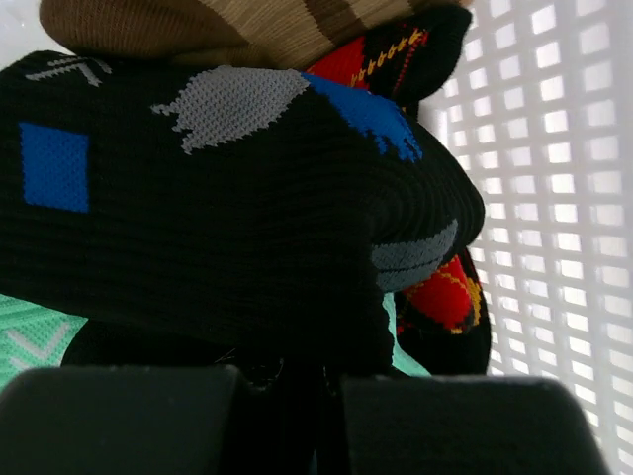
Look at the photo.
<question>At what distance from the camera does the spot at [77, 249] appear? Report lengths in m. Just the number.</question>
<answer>0.079</answer>
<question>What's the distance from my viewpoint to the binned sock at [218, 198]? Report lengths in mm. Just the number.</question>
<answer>78</answer>
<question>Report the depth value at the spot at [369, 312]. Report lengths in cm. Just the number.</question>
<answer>7.4</answer>
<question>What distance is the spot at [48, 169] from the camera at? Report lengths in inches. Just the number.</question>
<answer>3.0</answer>
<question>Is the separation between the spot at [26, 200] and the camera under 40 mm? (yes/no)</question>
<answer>no</answer>
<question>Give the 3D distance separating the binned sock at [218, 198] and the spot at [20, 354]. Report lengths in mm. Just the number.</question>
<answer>98</answer>
